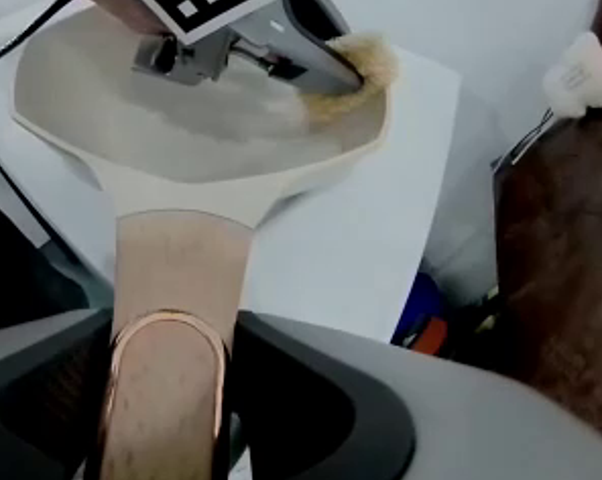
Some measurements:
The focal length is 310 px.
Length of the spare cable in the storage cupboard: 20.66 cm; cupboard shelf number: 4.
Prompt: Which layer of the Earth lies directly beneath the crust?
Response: The mantle lies directly beneath the Earth's crust.

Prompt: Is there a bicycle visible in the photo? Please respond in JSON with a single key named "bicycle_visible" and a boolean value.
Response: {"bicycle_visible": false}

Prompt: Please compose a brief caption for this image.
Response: Two grippers scrubbing a pale pan

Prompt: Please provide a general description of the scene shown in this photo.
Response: A gripper in the foreground holds the wooden-toned handle of a pale pan over a white surface. A second gripper, bearing a black-and-white marker, presses a straw-coloured scrubber against the inside of the pan. A brown surface is visible on the right.

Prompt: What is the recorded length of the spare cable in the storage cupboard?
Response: 20.66 cm

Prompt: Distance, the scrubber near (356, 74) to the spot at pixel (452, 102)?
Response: 16 centimeters

